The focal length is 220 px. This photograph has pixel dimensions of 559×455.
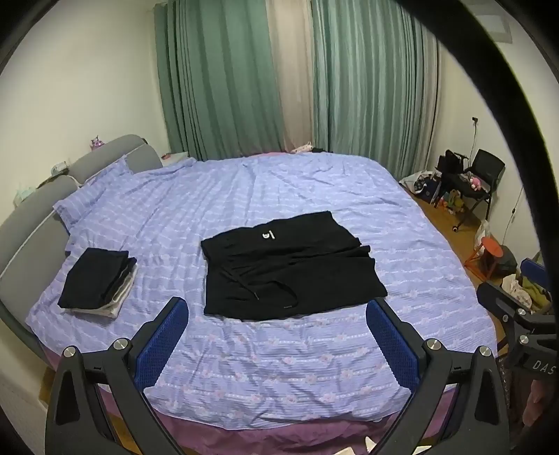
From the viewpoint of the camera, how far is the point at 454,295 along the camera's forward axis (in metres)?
0.519

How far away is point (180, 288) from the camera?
628 mm

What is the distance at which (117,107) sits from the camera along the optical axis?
1338mm

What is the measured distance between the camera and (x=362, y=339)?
18.17 inches

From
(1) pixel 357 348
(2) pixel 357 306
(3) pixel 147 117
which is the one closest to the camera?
(1) pixel 357 348

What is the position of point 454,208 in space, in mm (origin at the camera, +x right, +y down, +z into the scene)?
(2054, -330, 1847)

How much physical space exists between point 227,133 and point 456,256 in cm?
240.2

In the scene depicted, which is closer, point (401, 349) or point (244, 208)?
point (401, 349)

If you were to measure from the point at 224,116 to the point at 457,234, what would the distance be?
9.103 ft

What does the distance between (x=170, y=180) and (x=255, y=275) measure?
104.8 centimetres

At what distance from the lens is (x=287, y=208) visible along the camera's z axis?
3.034ft

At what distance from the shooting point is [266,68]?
1712mm

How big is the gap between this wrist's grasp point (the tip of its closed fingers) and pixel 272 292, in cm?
46.6

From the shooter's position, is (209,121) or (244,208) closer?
(244,208)

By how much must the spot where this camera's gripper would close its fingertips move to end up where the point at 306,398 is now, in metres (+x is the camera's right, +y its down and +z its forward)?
(0.067, 0.320, 0.242)

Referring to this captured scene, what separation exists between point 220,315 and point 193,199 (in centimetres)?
72.4

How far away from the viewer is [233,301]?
565 millimetres

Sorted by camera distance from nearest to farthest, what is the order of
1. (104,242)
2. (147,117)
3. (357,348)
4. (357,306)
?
(357,348)
(357,306)
(104,242)
(147,117)

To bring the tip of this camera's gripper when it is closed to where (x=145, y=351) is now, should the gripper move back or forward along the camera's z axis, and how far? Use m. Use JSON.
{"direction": "back", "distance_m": 0.065}

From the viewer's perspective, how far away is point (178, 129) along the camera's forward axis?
2.156 meters

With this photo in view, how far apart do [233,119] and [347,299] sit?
2.279 meters

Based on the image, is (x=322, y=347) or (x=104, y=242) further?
(x=104, y=242)

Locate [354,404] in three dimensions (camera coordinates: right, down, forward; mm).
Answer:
(170, 364, 342)

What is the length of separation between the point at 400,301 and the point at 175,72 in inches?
109.39

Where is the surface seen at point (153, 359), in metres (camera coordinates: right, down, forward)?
(-0.053, 0.052, 0.070)

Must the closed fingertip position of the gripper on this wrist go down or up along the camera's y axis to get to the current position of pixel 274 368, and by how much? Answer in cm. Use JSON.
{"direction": "down", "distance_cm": 26.7}

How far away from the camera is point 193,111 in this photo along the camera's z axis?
6.557 ft
